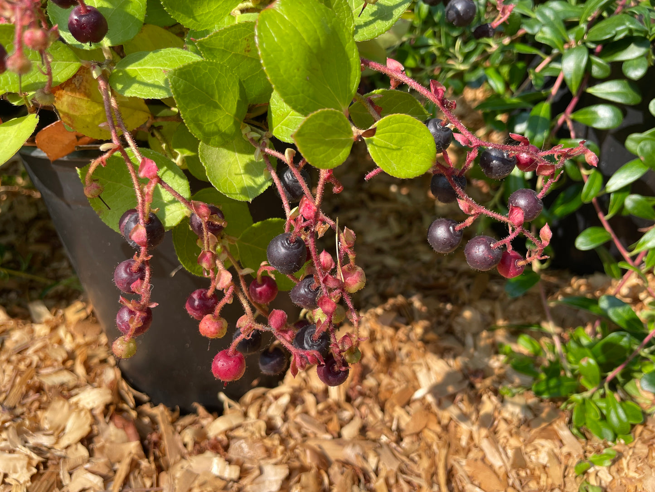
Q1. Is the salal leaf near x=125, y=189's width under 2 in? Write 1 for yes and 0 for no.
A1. 1

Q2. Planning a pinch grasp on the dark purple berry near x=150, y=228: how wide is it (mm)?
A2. The breadth of the dark purple berry near x=150, y=228 is about 9 mm.

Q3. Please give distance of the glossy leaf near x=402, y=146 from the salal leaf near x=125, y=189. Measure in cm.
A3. The Euclidean distance from the glossy leaf near x=402, y=146 to the salal leaf near x=125, y=189 measures 7.3 cm.

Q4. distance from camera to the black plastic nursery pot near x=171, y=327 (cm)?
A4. The black plastic nursery pot near x=171, y=327 sits 22.3 cm from the camera.

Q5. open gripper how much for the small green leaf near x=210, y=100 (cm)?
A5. Side to side, the width of the small green leaf near x=210, y=100 is about 1.9 cm.

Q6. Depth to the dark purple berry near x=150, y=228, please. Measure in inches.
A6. Seen from the camera, the dark purple berry near x=150, y=228 lies at a depth of 6.0 in.

